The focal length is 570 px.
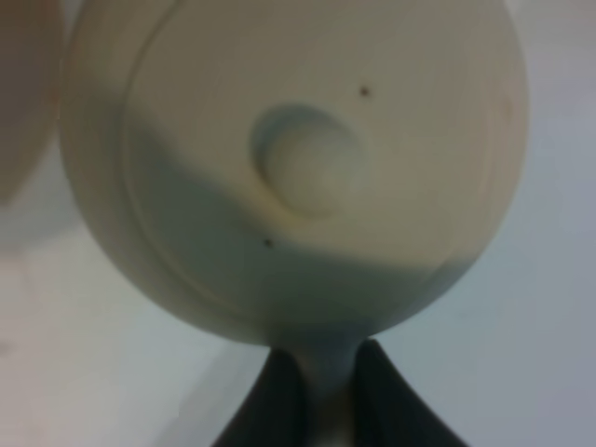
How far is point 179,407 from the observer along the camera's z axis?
0.338 metres

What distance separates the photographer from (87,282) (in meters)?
0.229

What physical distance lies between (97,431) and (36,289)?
15.5cm

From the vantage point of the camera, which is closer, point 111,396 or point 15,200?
point 15,200

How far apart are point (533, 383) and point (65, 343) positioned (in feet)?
1.030

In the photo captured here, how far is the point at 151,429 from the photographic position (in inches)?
13.58

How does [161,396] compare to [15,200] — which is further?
[161,396]

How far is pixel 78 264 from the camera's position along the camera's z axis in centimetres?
21.7

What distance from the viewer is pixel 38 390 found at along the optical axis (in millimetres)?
256

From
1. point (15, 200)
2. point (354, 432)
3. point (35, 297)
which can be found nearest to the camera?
point (354, 432)

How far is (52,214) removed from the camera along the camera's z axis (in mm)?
188

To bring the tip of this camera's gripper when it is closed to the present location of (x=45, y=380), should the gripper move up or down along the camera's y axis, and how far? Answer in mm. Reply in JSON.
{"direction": "down", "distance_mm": 39}

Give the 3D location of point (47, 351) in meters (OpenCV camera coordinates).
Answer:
(-0.106, 0.053, 0.241)

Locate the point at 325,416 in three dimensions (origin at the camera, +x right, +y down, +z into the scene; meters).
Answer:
(0.005, 0.037, 0.109)

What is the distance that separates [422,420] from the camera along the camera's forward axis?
0.085 m

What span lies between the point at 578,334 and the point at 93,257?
318 mm

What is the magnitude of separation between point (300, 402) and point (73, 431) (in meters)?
0.256

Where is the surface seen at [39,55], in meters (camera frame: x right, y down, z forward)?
(-0.066, -0.043, 0.144)

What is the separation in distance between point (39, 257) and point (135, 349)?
113 mm

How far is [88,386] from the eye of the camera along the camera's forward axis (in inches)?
11.35

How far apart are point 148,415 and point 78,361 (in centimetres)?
8.9

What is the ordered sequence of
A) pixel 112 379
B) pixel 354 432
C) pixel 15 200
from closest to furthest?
pixel 354 432 < pixel 15 200 < pixel 112 379

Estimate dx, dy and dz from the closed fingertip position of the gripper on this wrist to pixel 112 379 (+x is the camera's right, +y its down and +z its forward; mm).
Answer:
(-102, 52, 183)

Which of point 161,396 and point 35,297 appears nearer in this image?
point 35,297

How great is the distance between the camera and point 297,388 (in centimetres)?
9.8

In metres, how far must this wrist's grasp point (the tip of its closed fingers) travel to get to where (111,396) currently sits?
0.232
